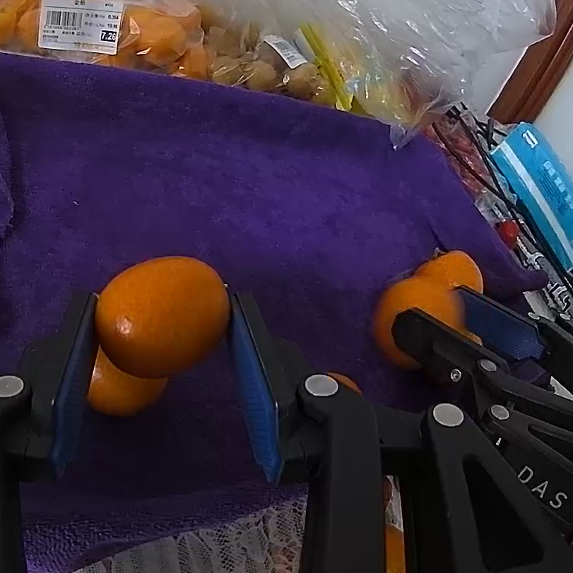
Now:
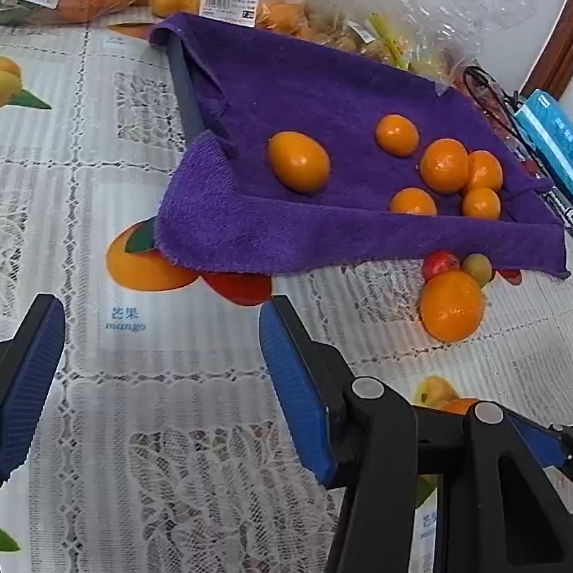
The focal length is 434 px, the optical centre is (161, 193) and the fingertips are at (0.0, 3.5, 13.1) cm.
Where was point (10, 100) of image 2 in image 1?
out of view
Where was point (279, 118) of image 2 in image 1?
[115, 227]
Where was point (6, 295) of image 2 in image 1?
out of view
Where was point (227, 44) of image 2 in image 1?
[52, 96]
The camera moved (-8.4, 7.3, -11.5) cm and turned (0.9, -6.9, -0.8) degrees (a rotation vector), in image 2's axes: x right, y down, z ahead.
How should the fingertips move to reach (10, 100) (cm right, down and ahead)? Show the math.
In image 1: out of view, so can't triangulate
Estimated depth ≈ 26.2 cm
Right of the camera ≈ -9.7 cm
Down from the camera ≈ -5.9 cm
From the fingertips = (right, down, depth) − fingertips = (-9.7, -5.9, 26.2) − (0.0, 3.5, 13.1) = (-9.7, -9.4, 13.1) cm
If I closed now, would that point be between the fingertips? no
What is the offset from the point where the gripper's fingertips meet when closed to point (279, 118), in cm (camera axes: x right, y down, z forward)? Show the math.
In image 1: (115, 227)
Lens distortion: small
Corrected for the turn = (115, 227) rotated by (-0.9, 6.9, 0.8) degrees = (167, 233)
Parallax in y = 233 − 118 = 115 px
Pixels from centre = 233 − 193 = 40 px
Depth = (focal length × move down − pixels from centre × move ahead) / parallax = (434 × 7.3 − 40 × (-11.5)) / 115 = (3168.2 − (-460)) / 115 = 3628.2 / 115 = 31.5 cm
Right of the camera ≈ 8.9 cm
Down from the camera ≈ -5.6 cm
From the fingertips = (right, down, depth) − fingertips = (8.9, -5.6, 31.5) − (0.0, 3.5, 13.1) = (8.9, -9.1, 18.4) cm
If I closed now, would that point be between the fingertips? no
